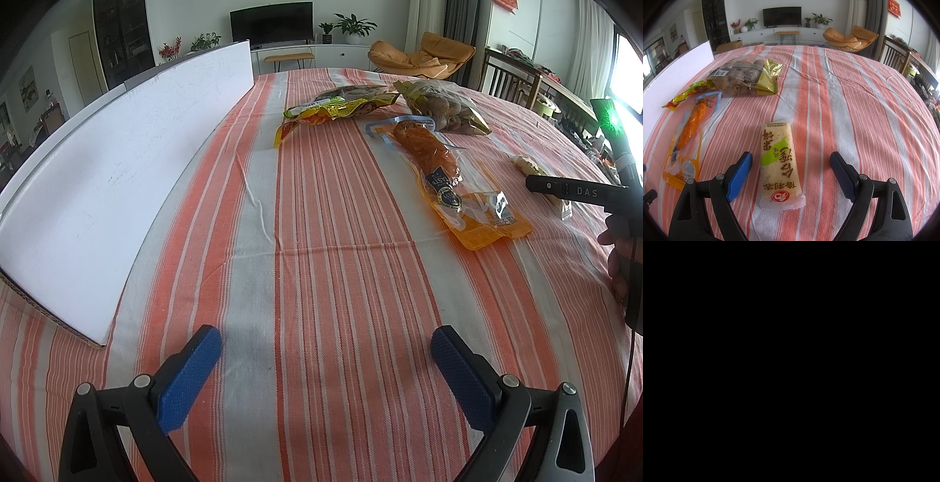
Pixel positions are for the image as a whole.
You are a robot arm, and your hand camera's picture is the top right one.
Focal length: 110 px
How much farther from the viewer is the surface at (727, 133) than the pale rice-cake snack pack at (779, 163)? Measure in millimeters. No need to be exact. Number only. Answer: 36
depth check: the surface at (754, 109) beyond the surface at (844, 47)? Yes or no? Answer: No.
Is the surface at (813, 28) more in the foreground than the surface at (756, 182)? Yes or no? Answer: No.
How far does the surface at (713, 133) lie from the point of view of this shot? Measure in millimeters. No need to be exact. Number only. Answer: 141
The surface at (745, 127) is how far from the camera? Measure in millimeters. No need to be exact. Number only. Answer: 148
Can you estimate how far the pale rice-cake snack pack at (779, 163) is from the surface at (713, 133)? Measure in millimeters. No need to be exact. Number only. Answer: 110
